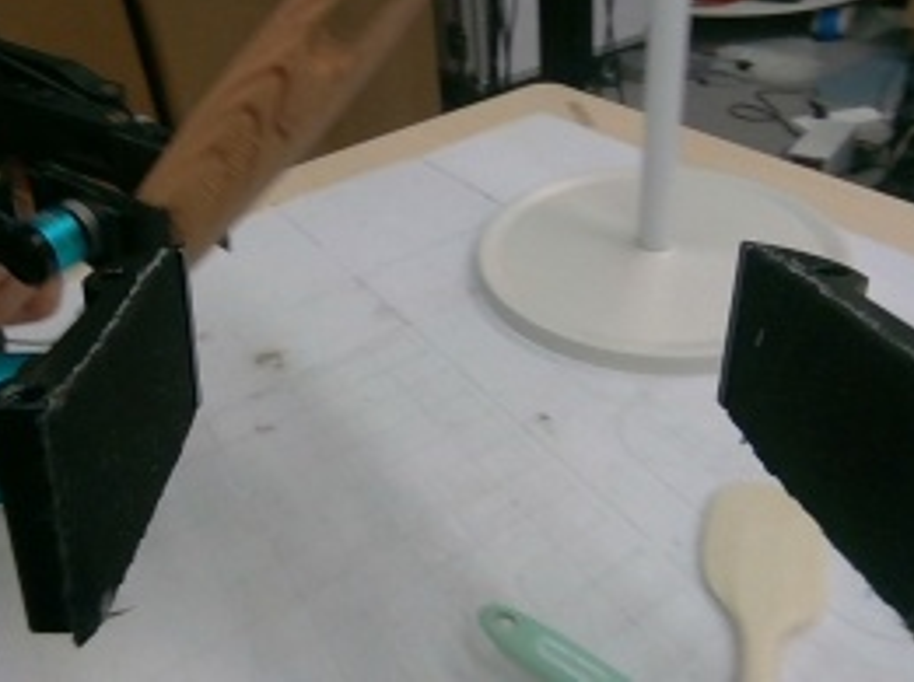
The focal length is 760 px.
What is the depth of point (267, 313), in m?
0.465
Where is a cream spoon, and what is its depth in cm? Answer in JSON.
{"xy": [765, 561], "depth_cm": 27.9}
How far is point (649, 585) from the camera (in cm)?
27.8
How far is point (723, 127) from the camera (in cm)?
210.7
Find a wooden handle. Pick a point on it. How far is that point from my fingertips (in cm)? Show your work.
Where the fingertips would meet: pixel (443, 304), depth: about 11.2 cm
Wooden handle: pixel (295, 61), depth: about 15.3 cm
Ahead = object depth - fingertip depth = 15.3 - 11.2 = 4.1 cm
Right of the fingertips: about -2.6 cm
Down from the fingertips: about -4.7 cm
Straight-line distance = sqrt(ahead^2 + right^2 + down^2) = sqrt(4.1^2 + (-2.6)^2 + (-4.7)^2) = 6.8 cm
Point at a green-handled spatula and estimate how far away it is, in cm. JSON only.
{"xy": [548, 648], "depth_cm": 24.5}
